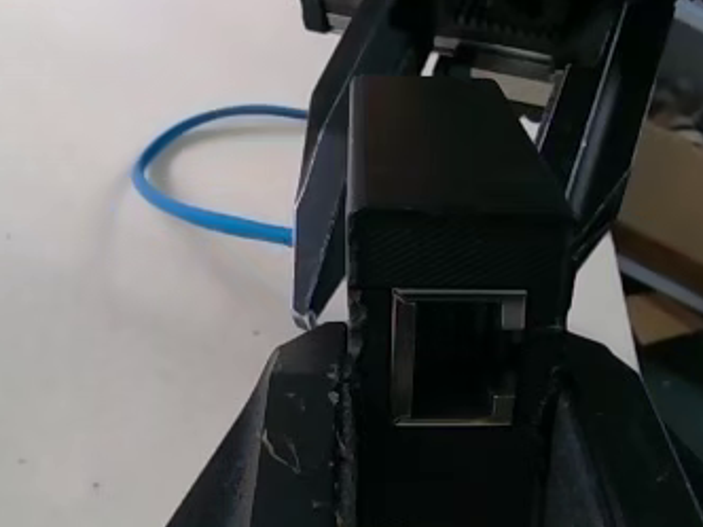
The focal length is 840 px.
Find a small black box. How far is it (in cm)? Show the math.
Location: (441, 407)
Opposite edges: (352, 378), (547, 378)
Apparent size = 547 - 352 = 195 px
True size ≈ 1.9 cm
Distance from the camera = focal length * true size / apparent size = 840 * 1.9 / 195 = 8.2 cm
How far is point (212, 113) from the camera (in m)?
0.382
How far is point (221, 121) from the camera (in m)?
0.386
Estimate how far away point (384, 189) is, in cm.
8.2
